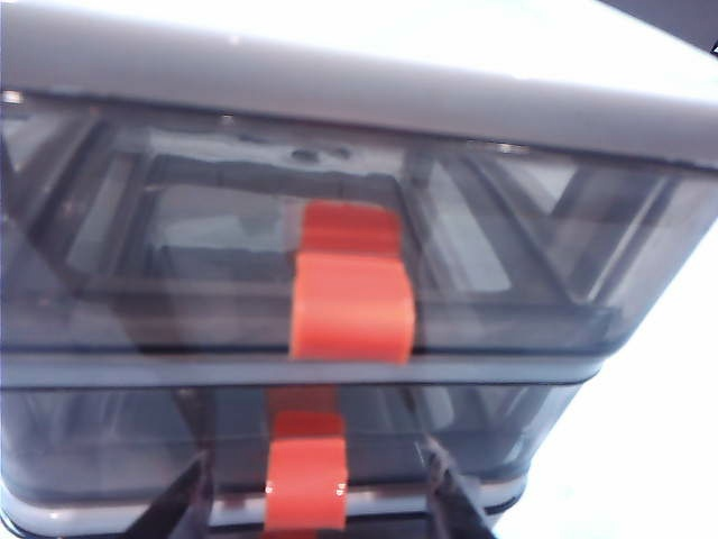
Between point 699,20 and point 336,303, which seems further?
point 699,20

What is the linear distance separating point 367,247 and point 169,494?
5.6 centimetres

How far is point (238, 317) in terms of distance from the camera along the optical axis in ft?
0.353

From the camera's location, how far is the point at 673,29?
568 millimetres

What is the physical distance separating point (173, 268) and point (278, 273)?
0.067ft

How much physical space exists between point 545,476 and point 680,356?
13.8cm

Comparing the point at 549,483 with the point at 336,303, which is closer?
the point at 336,303

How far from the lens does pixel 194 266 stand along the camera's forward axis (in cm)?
10.1

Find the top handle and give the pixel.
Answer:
(351, 304)

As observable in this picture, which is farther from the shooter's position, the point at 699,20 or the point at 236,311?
the point at 699,20

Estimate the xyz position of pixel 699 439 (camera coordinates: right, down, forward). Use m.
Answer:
(0.157, 0.080, 0.242)

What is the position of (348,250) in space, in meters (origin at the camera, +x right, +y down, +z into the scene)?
(-0.004, -0.004, 0.103)

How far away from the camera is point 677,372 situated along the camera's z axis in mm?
280

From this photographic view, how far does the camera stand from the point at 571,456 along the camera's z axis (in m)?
0.221

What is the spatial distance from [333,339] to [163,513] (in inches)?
1.51

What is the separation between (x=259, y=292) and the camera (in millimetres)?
105

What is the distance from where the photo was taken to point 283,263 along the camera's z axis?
10.3cm

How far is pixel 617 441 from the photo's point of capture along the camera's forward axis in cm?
23.2
